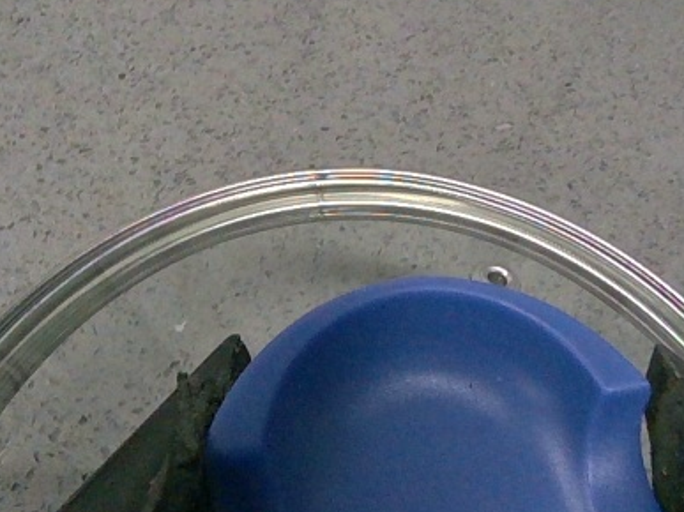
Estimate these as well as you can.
Question: I need the actual distance from the spot at (x=71, y=89) to the spot at (x=59, y=408), not the on-screen one.
Answer: about 12.5 centimetres

Question: Does the spot at (x=59, y=408) or the spot at (x=342, y=507) sit farther from the camera?
Answer: the spot at (x=59, y=408)

Question: Tell me the distance between the camera and the spot at (x=71, y=89).
Answer: about 26.1 centimetres

Question: Which has more distance from the camera: the spot at (x=60, y=357) or the spot at (x=64, y=97)?
Answer: the spot at (x=64, y=97)

Question: What's the depth of the spot at (x=128, y=403) in this frame?
Answer: about 19.5 centimetres

Question: please estimate depth for the spot at (x=343, y=122)
Answer: about 27.1 centimetres

Question: What's the distance between the spot at (x=64, y=97) and the spot at (x=343, y=122)?
Answer: about 10.2 centimetres

Question: Can you estimate how far the spot at (x=60, y=357) is from the spot at (x=128, y=403)?
Answer: about 2.5 centimetres

